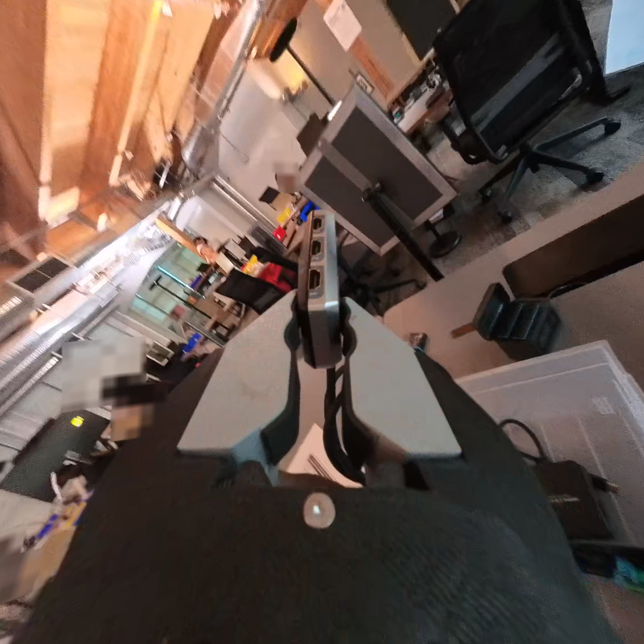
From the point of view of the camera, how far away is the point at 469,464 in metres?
0.06

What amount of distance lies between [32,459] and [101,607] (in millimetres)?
7226

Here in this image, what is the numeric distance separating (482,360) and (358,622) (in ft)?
1.49

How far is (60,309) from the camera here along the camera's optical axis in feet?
15.91

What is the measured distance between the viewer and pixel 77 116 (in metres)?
3.36

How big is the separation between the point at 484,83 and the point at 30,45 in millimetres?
3360

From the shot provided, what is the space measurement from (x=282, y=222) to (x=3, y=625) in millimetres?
5013

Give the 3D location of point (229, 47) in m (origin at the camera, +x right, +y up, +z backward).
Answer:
(-1.349, 4.013, -3.945)

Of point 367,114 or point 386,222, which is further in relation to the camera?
point 386,222

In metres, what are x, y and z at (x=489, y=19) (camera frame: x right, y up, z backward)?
(0.677, 1.223, -1.092)

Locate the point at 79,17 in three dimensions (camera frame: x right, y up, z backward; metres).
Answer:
(-2.332, 2.922, -2.596)

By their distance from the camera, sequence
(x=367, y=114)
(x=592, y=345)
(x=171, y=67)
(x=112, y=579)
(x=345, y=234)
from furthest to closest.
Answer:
(x=171, y=67)
(x=345, y=234)
(x=367, y=114)
(x=592, y=345)
(x=112, y=579)

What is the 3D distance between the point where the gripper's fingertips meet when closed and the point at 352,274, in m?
1.54

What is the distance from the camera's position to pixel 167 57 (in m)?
3.97

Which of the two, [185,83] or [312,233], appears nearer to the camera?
[312,233]

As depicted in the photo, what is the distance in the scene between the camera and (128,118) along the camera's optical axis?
11.647ft

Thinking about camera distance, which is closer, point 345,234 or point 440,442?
point 440,442

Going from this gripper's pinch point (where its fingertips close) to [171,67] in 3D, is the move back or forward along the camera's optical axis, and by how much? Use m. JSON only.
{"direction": "forward", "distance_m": 3.899}

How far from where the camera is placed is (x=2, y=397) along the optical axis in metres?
4.34

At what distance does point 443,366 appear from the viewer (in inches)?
18.31

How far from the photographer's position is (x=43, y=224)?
3526 mm

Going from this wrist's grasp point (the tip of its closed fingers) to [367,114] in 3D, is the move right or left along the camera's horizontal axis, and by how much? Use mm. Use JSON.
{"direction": "right", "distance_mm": 88}

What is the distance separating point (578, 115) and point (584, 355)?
2.46m

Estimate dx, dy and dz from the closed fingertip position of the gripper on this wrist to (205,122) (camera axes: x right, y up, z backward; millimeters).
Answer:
(-2020, 3436, -4517)

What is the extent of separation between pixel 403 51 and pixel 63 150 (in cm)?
466.7

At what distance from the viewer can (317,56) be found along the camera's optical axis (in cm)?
472.0

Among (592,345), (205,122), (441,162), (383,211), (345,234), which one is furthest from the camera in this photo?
(205,122)
